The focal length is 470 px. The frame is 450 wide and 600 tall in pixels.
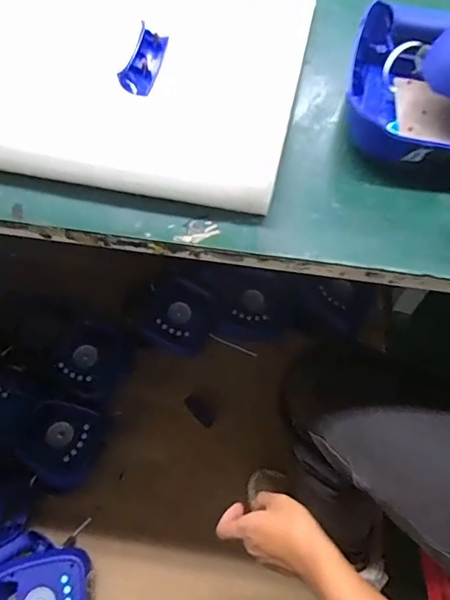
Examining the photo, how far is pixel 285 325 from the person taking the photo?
1.087m

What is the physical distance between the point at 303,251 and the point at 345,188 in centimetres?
8.0

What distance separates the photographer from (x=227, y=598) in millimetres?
879

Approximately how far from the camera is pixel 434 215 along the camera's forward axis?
382mm

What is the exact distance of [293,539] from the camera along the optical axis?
506 millimetres

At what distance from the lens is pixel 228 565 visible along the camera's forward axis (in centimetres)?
90.0

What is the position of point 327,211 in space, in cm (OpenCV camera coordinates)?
(8.5, -7.3, 39.1)

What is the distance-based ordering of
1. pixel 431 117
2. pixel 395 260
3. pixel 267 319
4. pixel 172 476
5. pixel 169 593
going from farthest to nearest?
pixel 267 319, pixel 172 476, pixel 169 593, pixel 431 117, pixel 395 260

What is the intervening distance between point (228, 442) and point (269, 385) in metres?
0.160

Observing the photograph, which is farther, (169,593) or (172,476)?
(172,476)

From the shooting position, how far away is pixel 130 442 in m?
1.001

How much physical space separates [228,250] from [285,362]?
2.501ft

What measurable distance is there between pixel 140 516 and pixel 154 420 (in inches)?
7.61

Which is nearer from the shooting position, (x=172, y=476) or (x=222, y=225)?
(x=222, y=225)

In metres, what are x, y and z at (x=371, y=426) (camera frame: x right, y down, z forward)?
(0.150, 0.130, 0.472)

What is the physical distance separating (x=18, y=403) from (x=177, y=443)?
1.114 ft

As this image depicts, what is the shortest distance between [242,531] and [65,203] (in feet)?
1.360

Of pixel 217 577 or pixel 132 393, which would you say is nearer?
pixel 217 577

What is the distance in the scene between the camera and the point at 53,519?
3.031 feet

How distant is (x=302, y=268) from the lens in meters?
0.372

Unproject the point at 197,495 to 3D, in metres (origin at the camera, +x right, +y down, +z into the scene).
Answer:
(-0.057, 0.402, 0.959)

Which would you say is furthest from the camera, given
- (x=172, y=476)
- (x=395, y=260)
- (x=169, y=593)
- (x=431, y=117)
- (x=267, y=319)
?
(x=267, y=319)

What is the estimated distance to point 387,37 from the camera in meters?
0.443
